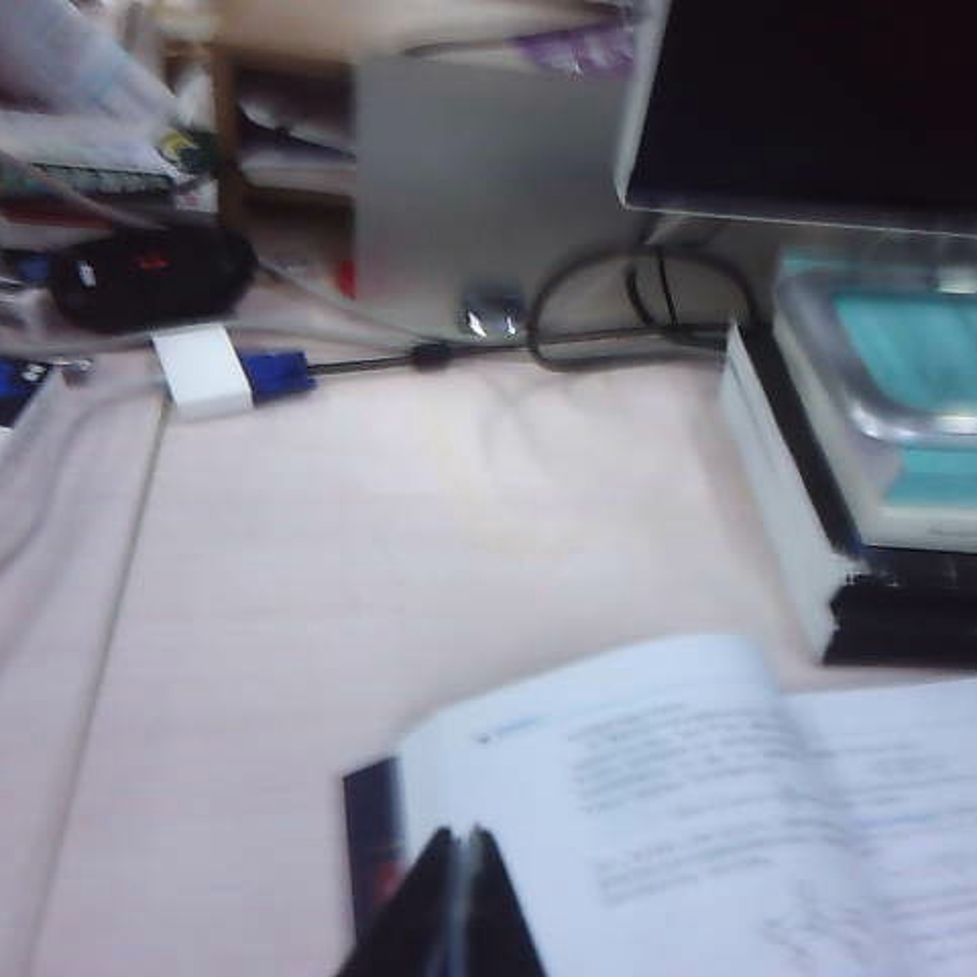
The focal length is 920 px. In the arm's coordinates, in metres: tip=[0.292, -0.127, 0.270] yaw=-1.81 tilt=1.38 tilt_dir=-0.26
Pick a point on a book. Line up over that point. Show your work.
Book: pixel (762, 815)
Going straight down, the gripper lands: below the picture
Offset right in the picture ≈ 0.100 m
Offset up in the picture ≈ 0.119 m
Picture right, in the arm's axes = (cos(yaw), sin(yaw)) = (cos(-1.81), sin(-1.81)) = (-0.237, -0.972)
Picture up, in the arm's axes = (-sin(yaw), cos(yaw)) = (0.972, -0.237)
Move = offset right × picture right + offset up × picture up = 0.100 × (-0.237, -0.972) + 0.119 × (0.972, -0.237) = (0.092, -0.125) m
Goal = tip + move = (0.292, -0.127) + (0.092, -0.125) = (0.384, -0.252) m
Distance to move = √(0.092² + (-0.125)²) = 0.155 m
Lined up to begin with (within 0.02 m)? 0.155 ≥ 0.02, so no
